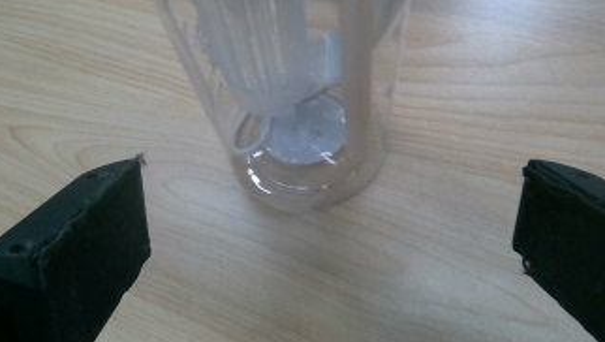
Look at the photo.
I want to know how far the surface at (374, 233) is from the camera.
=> 161 mm
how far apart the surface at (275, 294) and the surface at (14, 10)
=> 260 mm
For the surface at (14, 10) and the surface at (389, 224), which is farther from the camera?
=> the surface at (14, 10)
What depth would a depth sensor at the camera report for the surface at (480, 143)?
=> 175 mm
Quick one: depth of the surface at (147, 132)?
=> 195 mm
